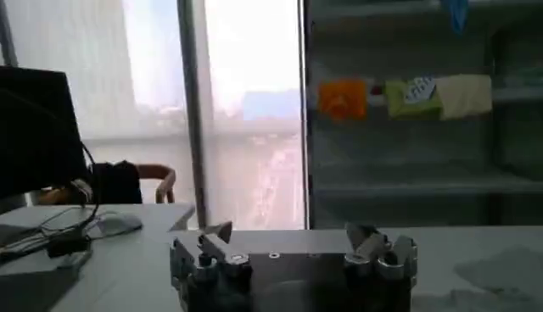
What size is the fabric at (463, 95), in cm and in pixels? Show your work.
True size ≈ 18.8 cm
Edges: (441, 99), (492, 91)
Size in the image = sqrt((492 - 441)^2 + (99 - 91)^2) = 52 px
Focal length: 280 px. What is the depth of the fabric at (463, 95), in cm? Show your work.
Distance = focal length * true size / size in the image = 280 * 18.8 / 52 = 101.2 cm
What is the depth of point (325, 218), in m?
1.529
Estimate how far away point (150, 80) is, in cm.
177.2
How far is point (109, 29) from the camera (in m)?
1.738
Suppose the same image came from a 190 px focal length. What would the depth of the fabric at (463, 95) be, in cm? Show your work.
Distance = focal length * true size / size in the image = 190 * 18.8 / 52 = 68.7 cm
